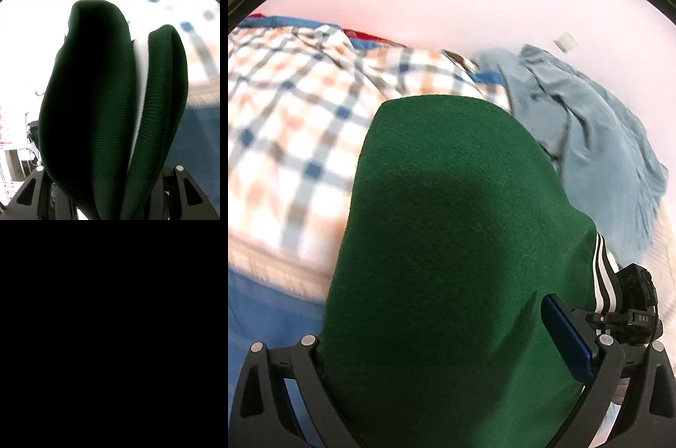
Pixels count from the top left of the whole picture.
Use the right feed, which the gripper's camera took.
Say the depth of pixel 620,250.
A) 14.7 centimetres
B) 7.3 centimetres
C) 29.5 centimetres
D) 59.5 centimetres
D
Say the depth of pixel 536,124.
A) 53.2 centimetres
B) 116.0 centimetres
A
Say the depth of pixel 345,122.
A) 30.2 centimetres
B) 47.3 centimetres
A
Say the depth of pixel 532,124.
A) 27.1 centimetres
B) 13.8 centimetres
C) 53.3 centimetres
C
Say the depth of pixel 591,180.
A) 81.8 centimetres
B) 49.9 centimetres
B
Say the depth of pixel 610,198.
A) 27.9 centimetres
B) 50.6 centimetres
B
